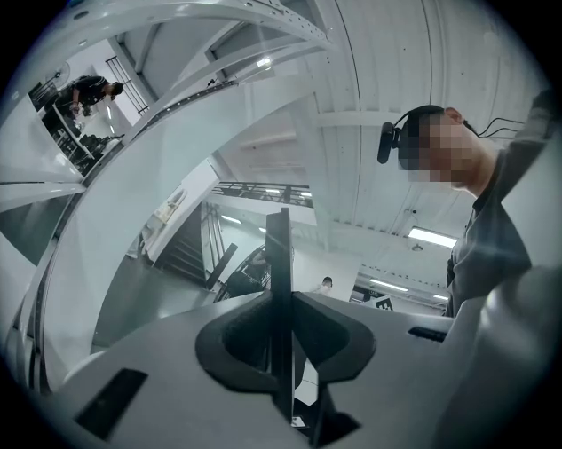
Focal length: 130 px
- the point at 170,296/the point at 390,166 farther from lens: The point at 170,296
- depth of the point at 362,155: 1.4 meters
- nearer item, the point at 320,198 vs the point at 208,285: The point at 320,198
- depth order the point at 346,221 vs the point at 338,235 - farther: The point at 338,235
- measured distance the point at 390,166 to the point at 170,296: 4.0 meters
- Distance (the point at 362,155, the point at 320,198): 0.9 meters
